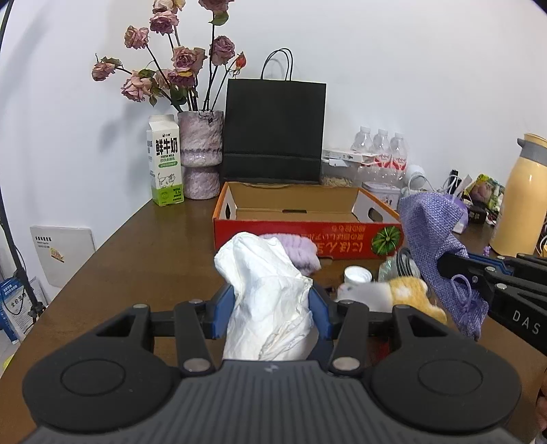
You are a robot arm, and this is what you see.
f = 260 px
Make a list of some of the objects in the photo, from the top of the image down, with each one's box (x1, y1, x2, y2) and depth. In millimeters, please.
dried pink rose: [124, 26, 149, 49]; 413 mm
dried pink rose: [210, 36, 235, 66]; 454 mm
dried pink rose: [172, 46, 206, 76]; 437 mm
dried pink rose: [92, 62, 115, 81]; 434 mm
dried pink rose: [154, 69, 171, 90]; 553 mm
dried pink rose: [167, 70, 196, 88]; 470 mm
dried pink rose: [121, 71, 152, 102]; 440 mm
marbled flower vase: [178, 111, 223, 199]; 593 mm
milk carton: [147, 115, 184, 206]; 558 mm
clear plastic bottle: [351, 126, 373, 154]; 717 mm
clear plastic bottle: [373, 129, 392, 168]; 724 mm
clear plastic bottle: [390, 133, 408, 171]; 714 mm
red cardboard box: [213, 182, 403, 259]; 387 mm
purple plush toy: [259, 233, 321, 276]; 359 mm
plush toy: [336, 277, 447, 324]; 249 mm

